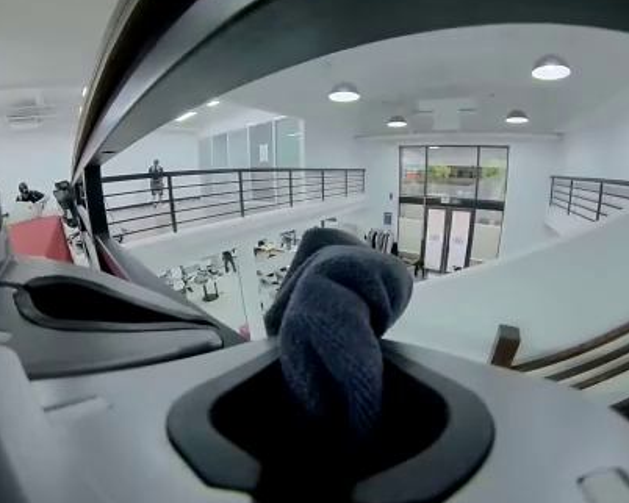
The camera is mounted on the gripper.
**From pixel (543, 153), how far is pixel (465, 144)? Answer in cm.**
Around 233 centimeters.

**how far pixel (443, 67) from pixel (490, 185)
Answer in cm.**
Best guess: 389 centimeters.

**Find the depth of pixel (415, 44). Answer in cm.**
That's 309 centimeters.

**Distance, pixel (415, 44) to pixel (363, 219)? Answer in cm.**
roughly 593 centimeters

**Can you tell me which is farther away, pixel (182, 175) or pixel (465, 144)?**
Pixel (465, 144) is farther.

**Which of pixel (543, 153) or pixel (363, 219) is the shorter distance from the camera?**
Pretty sure it's pixel (543, 153).

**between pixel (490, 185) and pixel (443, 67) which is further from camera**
Probably pixel (490, 185).

